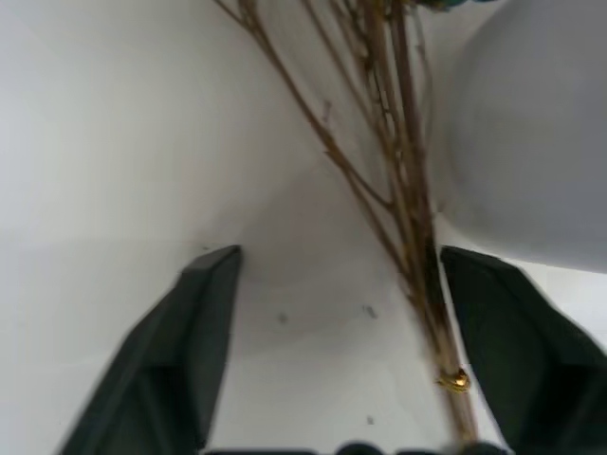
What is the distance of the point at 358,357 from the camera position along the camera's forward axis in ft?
0.37

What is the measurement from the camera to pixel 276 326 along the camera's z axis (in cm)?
10.9

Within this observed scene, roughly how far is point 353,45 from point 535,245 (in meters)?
0.07

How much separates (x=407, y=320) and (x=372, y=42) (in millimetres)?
80

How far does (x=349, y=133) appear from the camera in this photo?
0.342 feet

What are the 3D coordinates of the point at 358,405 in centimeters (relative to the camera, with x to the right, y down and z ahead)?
(1.7, 5.4, 11.3)

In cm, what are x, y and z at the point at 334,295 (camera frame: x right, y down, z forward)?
(0.9, 2.0, 11.1)

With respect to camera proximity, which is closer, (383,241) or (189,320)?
(189,320)

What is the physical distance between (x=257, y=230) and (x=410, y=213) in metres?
0.04

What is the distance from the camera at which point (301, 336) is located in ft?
0.36

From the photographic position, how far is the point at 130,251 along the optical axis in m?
0.10

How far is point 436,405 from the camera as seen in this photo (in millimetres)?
116

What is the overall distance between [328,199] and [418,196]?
25 mm

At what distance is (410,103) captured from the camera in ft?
0.33

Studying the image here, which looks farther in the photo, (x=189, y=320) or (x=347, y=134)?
(x=347, y=134)

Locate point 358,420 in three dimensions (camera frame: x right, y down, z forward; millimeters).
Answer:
(17, 59, 113)

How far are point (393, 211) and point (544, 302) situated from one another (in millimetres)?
45

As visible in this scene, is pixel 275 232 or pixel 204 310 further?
pixel 275 232

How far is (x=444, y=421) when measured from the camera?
11.7cm

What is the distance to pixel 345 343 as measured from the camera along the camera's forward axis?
112mm

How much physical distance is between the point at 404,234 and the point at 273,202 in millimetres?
38
